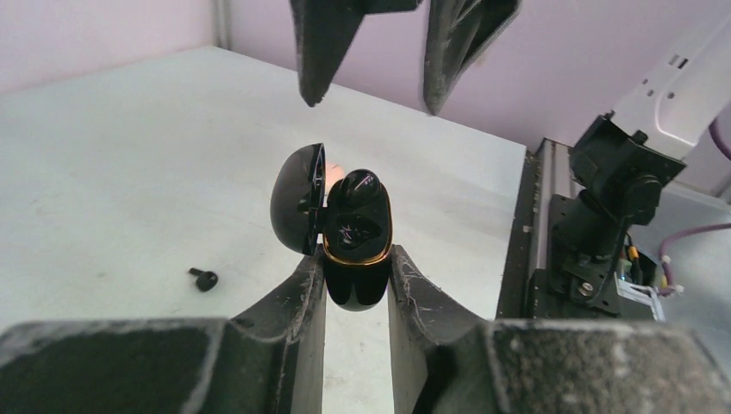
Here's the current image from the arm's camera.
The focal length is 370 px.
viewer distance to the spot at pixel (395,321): 0.107 m.
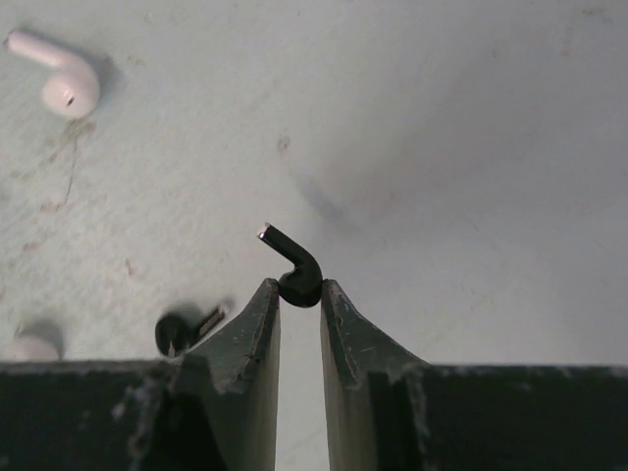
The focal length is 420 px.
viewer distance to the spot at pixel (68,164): 0.147 m.
